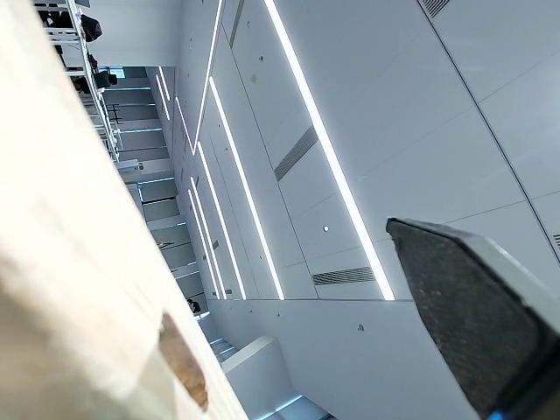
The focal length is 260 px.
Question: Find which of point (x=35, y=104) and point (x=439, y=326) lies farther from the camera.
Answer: point (x=35, y=104)

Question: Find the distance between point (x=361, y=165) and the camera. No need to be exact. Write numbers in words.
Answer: one hundred ninety-one centimetres

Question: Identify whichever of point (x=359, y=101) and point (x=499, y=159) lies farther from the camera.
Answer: point (x=359, y=101)

